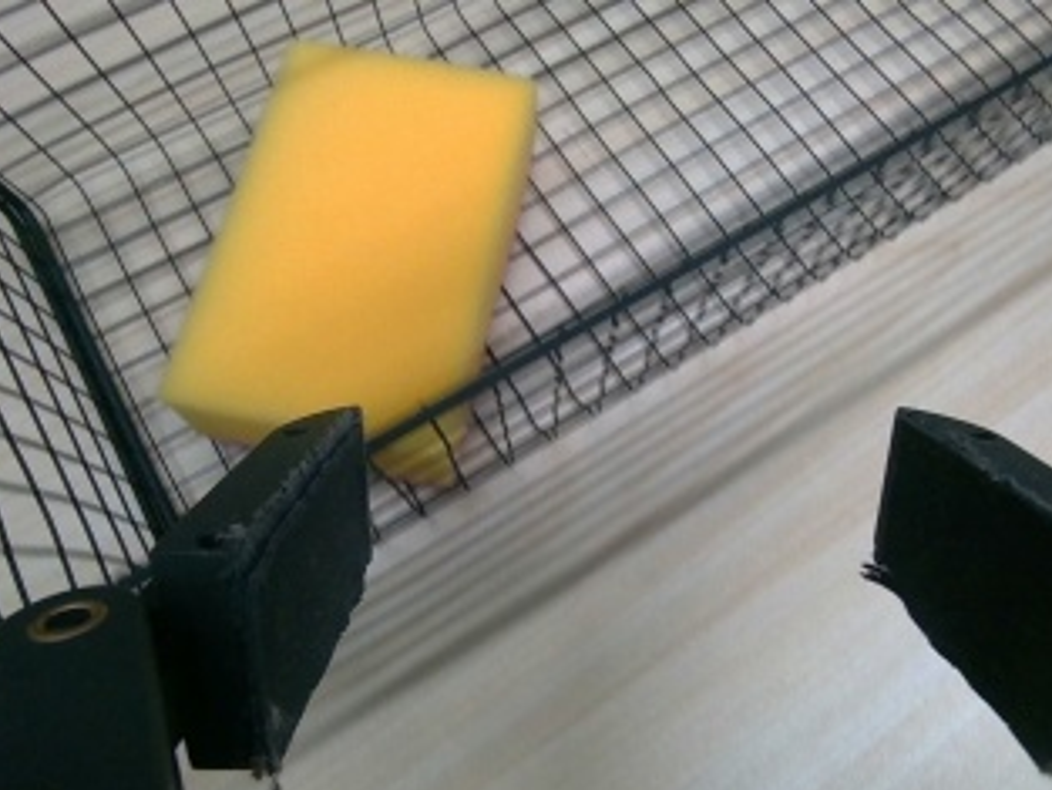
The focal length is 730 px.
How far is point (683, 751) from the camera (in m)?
0.180
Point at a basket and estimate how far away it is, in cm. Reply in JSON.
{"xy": [761, 129], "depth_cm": 23.0}
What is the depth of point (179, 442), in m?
0.199
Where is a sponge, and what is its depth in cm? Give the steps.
Position in the image: (344, 294)
Edge pixels: (227, 220), (496, 291)
Apparent size = sqrt((496 - 227)^2 + (291 - 220)^2) = 278 px
Real size ≈ 7.1 cm
Distance = focal length * real size / apparent size = 730 * 7.1 / 278 = 18.6 cm
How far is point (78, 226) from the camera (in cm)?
21.8
